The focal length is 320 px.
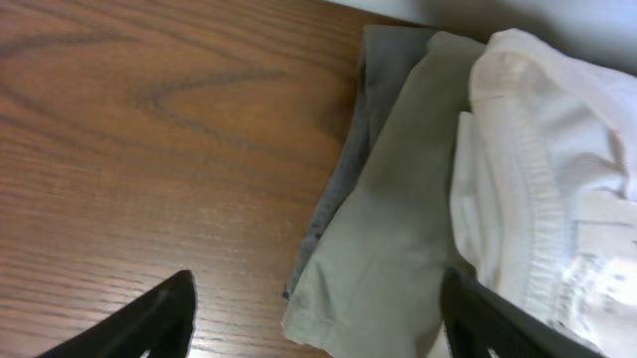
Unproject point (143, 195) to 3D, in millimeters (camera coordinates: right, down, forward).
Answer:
(-124, 13, 233)

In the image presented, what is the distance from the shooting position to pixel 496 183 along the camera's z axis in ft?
0.525

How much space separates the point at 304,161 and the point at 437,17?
0.510 feet

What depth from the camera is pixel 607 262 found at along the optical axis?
0.148 metres

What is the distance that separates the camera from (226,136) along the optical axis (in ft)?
0.790

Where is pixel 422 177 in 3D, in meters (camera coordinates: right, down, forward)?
(0.054, 0.000, 0.163)

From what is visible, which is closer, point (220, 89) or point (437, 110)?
point (437, 110)

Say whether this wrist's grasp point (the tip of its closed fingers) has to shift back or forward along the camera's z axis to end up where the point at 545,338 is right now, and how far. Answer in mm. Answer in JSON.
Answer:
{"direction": "back", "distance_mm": 37}

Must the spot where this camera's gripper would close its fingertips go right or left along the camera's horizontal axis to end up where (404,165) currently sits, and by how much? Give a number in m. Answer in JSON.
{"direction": "right", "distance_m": 0.045}

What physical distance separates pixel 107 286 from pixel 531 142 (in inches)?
10.88

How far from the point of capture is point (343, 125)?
0.251 m

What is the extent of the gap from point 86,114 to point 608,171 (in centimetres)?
31.3

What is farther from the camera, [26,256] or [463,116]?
[26,256]

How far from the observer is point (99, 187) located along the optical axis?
0.230 metres

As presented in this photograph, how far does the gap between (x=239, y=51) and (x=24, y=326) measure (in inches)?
9.66

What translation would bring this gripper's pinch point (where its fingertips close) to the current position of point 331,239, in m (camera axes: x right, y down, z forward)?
(0.009, -0.001, 0.082)

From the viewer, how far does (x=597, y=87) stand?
0.144 m

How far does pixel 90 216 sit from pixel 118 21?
14.4 centimetres

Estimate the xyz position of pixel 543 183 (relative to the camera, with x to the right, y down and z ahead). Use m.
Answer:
(0.109, 0.003, 0.153)

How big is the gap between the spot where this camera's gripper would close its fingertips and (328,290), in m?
0.091

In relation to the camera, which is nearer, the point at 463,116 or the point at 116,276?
the point at 463,116

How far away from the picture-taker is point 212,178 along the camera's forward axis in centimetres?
23.8

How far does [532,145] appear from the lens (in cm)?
14.9

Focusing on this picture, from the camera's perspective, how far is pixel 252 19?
247 millimetres

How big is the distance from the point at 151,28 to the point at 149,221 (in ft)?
0.470
